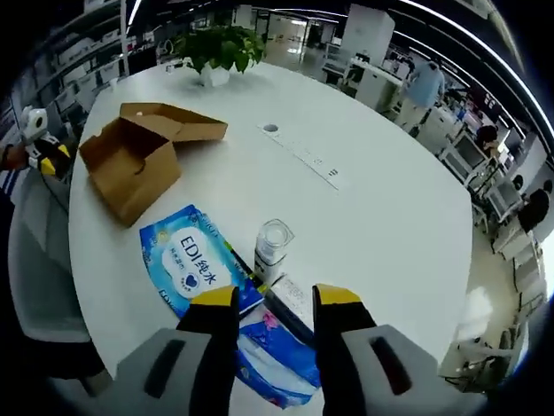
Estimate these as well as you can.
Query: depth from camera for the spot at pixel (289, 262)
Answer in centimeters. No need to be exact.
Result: 27
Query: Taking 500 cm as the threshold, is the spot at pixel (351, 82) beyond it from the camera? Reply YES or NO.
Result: NO
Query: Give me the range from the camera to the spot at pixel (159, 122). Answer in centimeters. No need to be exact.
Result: 38
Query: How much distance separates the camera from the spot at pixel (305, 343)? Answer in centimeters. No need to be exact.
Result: 18
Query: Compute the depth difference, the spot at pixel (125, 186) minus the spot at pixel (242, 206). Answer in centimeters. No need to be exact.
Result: -10
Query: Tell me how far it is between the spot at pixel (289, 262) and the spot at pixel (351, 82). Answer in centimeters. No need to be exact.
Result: 355
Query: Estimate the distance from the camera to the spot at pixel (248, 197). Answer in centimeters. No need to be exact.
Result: 34
